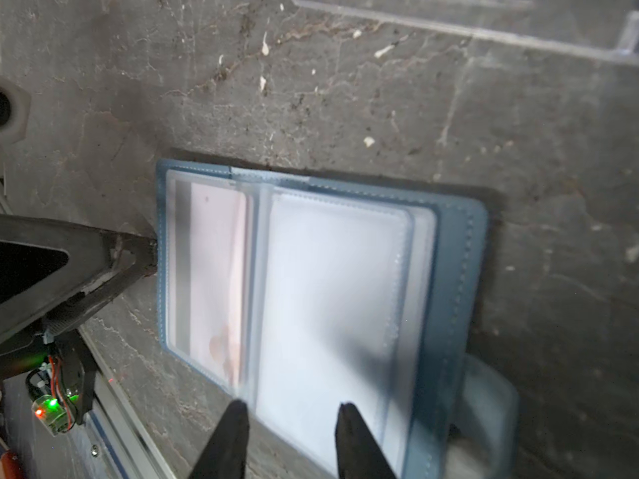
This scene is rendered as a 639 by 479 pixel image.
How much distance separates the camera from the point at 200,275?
0.517 ft

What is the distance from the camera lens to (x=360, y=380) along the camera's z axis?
11.3 centimetres

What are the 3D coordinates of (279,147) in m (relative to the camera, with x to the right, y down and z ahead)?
(-0.017, -0.035, 0.134)

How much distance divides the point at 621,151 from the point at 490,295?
42 millimetres

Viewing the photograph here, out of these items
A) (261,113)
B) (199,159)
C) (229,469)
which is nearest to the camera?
(229,469)

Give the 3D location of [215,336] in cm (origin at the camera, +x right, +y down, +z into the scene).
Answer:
(-5.0, 4.3, 15.7)

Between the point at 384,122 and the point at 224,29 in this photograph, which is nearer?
the point at 384,122

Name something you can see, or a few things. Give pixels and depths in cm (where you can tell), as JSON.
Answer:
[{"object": "open card holder", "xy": [457, 259], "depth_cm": 9.2}, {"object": "clear sleeve", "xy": [332, 290]}]

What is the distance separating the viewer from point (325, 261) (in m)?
0.116

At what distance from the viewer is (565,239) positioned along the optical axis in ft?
0.281

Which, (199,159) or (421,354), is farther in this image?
(199,159)

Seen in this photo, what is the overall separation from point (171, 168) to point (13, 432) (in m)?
0.648

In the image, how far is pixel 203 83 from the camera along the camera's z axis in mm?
157

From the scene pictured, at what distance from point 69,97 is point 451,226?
12.28 inches

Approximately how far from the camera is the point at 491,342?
9.7cm

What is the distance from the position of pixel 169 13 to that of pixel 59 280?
135mm

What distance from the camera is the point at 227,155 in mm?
152

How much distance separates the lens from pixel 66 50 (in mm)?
253
